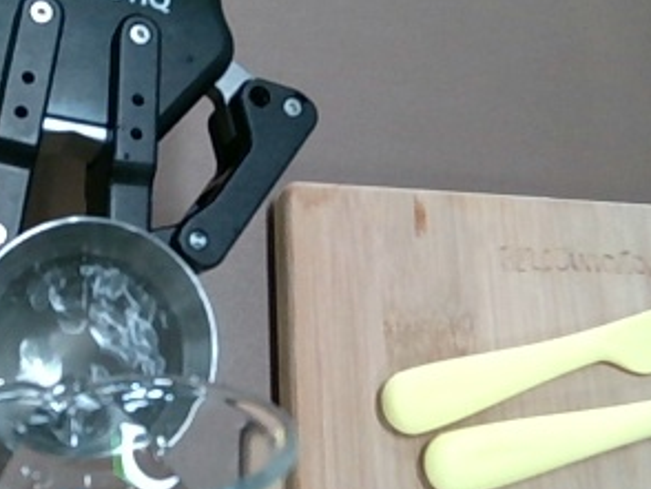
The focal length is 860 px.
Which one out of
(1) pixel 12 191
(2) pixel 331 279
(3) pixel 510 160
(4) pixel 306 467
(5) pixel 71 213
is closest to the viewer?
(1) pixel 12 191

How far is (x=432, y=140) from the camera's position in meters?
0.367

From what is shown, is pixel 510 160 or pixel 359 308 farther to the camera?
pixel 510 160

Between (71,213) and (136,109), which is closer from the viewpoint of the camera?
(136,109)

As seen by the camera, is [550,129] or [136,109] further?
[550,129]

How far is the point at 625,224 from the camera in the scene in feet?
1.204

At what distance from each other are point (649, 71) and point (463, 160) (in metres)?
0.111

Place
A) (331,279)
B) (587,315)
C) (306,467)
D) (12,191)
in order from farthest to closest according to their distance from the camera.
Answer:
(587,315)
(331,279)
(306,467)
(12,191)

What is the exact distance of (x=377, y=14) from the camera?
0.375 meters

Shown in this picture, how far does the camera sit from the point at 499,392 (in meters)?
0.318

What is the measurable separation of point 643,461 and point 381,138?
0.514 ft

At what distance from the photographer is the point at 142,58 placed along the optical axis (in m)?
0.182

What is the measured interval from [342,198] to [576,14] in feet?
0.539

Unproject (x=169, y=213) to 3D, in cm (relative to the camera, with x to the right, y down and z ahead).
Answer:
(-5.9, -1.2, 31.8)

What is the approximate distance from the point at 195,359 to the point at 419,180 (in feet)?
0.665

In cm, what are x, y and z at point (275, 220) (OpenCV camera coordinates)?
(-2.0, -0.9, 32.5)

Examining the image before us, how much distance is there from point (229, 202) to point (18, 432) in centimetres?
7.8

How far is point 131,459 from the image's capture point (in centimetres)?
14.8

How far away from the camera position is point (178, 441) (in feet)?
0.508

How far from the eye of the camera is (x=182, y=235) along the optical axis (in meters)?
0.190

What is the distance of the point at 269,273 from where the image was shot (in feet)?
1.071

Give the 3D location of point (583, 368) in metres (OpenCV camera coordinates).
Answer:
(0.094, 0.046, 0.336)

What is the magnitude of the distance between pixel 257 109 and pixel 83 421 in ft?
0.303
